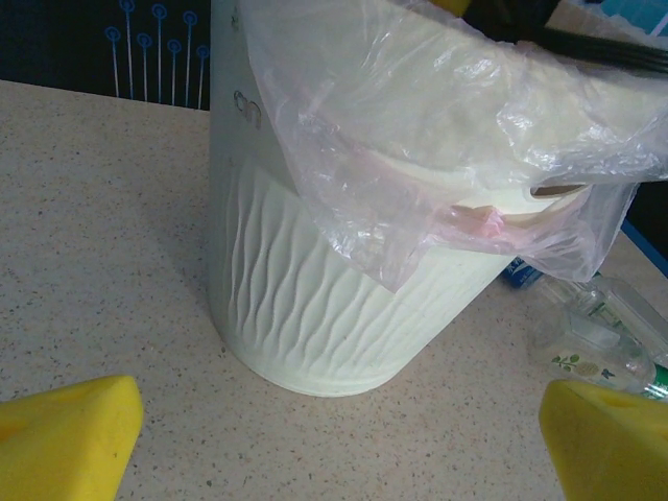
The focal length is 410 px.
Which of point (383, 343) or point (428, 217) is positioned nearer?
point (428, 217)

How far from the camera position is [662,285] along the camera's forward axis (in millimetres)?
640

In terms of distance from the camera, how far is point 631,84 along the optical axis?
13.0 cm

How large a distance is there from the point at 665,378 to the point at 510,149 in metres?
0.443

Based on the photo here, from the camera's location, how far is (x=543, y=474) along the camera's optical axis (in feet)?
1.174

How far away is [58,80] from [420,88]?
1.958 ft

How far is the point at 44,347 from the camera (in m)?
0.312

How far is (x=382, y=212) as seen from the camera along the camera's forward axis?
0.154 m

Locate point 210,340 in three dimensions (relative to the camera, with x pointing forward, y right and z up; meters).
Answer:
(0.357, -0.109, -0.080)

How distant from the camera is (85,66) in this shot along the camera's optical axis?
1.748 feet

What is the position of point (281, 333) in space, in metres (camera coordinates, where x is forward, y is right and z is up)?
(0.286, -0.037, -0.059)

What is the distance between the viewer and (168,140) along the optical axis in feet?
1.755

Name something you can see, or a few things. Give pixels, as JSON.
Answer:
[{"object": "clear plastic bag", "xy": [418, 125]}]

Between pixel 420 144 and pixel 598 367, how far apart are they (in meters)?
0.401

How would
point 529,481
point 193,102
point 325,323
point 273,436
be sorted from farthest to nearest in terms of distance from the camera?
point 193,102
point 529,481
point 273,436
point 325,323

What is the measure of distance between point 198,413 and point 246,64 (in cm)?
25.7

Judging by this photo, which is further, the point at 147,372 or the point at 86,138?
the point at 86,138

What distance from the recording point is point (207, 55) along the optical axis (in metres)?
0.556
